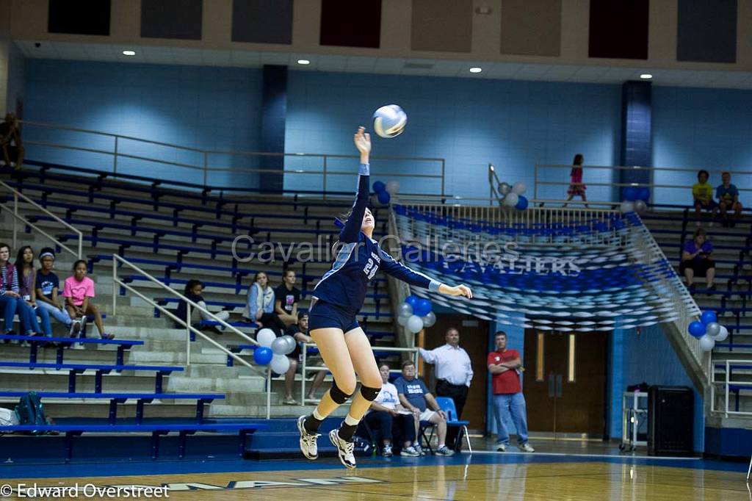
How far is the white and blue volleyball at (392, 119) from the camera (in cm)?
708.2
